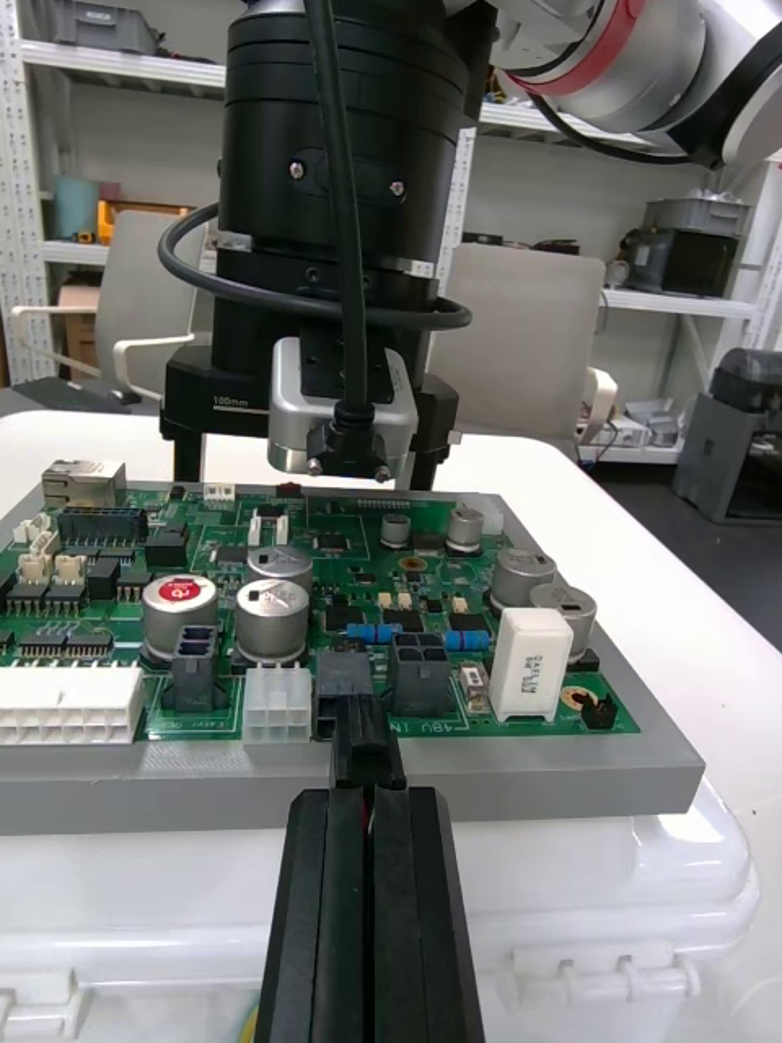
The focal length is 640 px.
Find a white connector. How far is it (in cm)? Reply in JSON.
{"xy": [28, 704], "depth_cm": 12.8}
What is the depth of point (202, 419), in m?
0.24
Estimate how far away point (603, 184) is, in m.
2.73
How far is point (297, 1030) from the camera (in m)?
0.07
